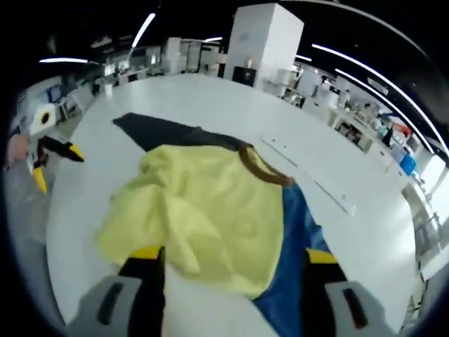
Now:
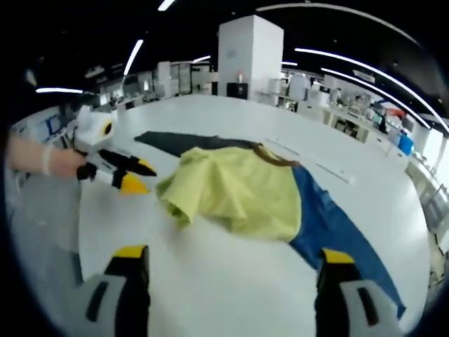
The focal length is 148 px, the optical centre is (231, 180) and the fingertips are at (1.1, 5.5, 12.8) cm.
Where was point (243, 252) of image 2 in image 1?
[194, 302]
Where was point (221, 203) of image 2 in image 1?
[169, 242]
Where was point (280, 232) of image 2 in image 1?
[243, 289]
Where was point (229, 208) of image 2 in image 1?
[178, 251]
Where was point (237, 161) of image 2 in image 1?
[215, 168]
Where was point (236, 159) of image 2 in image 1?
[215, 164]
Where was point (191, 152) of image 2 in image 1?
[157, 151]
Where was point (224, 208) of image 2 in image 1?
[173, 249]
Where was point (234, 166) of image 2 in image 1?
[208, 177]
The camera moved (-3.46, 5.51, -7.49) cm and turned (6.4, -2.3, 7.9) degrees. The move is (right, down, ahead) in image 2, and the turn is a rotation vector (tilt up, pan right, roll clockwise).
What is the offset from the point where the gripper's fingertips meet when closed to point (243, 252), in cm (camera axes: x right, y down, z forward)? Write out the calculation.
Match in image 1: (194, 302)
Lens distortion: too large to triangulate
Depth by eye ~ 17.8 cm
Right of the camera ~ 1.7 cm
Down from the camera ~ 9.5 cm
From the fingertips = (right, down, depth) - fingertips = (1.7, 9.5, 17.8) - (1.1, 5.5, 12.8) = (0.6, 4.0, 5.0) cm
Between the fingers? no
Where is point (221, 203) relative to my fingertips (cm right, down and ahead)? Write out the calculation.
Match in image 1: (169, 242)
Lens distortion: too large to triangulate
Depth by eye ~ 19.8 cm
Right of the camera = (x - centre x) * depth / focal length = (221 - 231) * 19.8 / 148 = -1.3 cm
Down from the camera = (y - centre y) * depth / focal length = (203 - 180) * 19.8 / 148 = 3.1 cm
From the fingertips = (right, down, depth) - fingertips = (-1.3, 3.1, 19.8) - (1.1, 5.5, 12.8) = (-2.4, -2.4, 7.0) cm
Between the fingers? no
